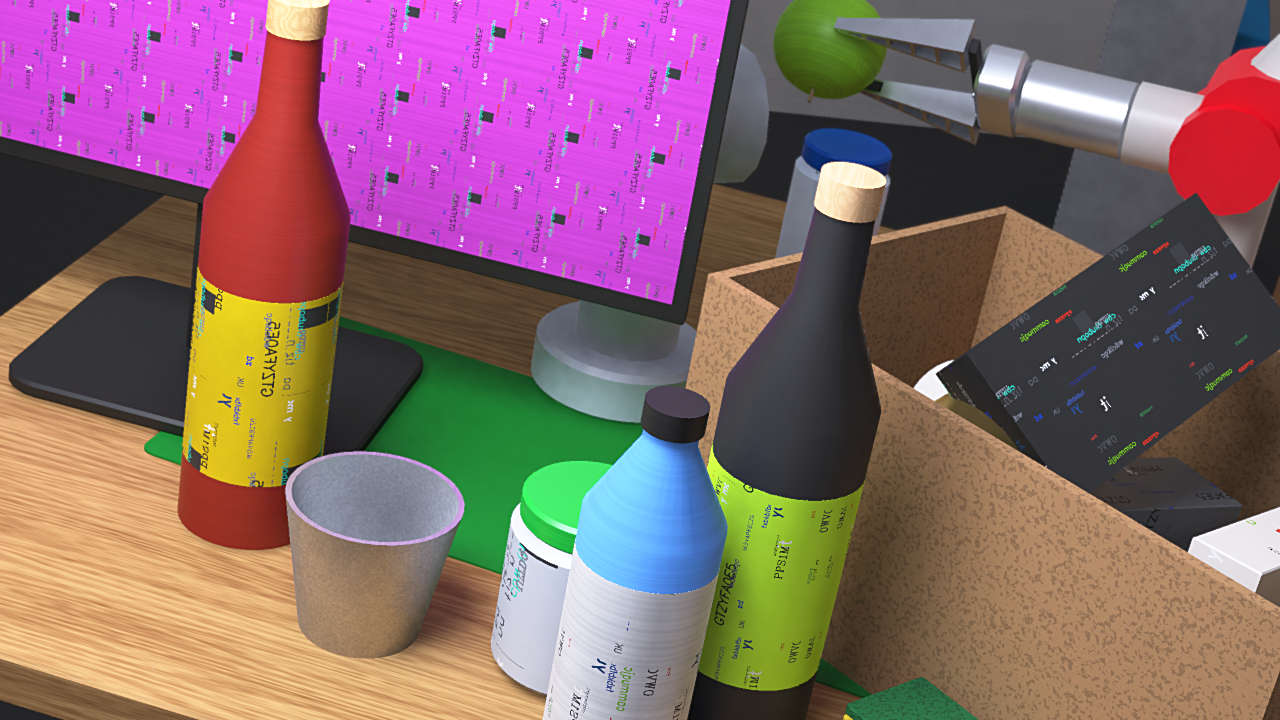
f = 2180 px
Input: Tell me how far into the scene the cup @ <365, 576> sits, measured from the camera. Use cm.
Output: 107.7 cm
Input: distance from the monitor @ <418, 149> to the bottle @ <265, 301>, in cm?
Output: 17.9 cm
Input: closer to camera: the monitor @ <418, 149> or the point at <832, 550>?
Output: the point at <832, 550>
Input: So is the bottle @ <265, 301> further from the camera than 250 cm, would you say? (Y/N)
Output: N
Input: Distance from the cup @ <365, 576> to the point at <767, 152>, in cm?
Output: 314.0 cm
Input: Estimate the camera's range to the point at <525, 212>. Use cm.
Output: 125.4 cm
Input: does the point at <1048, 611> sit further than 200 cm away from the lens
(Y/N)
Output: N
